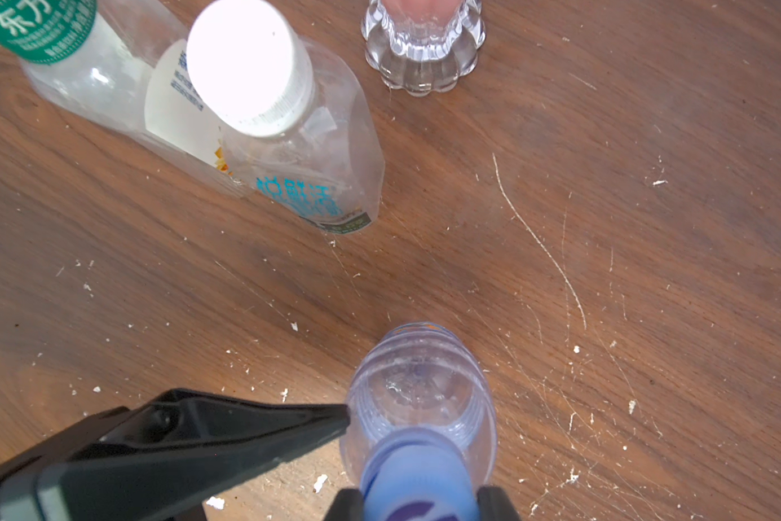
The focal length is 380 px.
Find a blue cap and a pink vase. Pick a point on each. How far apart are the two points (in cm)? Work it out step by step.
Blue cap: pixel (420, 509), depth ≈ 8.4 cm
Pink vase: pixel (424, 34), depth ≈ 25.8 cm
Difference in the image plane ≈ 20.9 cm
Depth difference = 25.8 - 8.4 = 17.4 cm
Distance = sqrt(difference in the image plane^2 + depth difference^2) = sqrt(20.9^2 + 17.4^2) = 27.2 cm
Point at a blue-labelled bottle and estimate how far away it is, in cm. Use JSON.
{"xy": [420, 441], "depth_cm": 9.9}
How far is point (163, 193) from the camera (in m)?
0.300
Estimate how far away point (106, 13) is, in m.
0.149
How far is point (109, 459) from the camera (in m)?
0.100
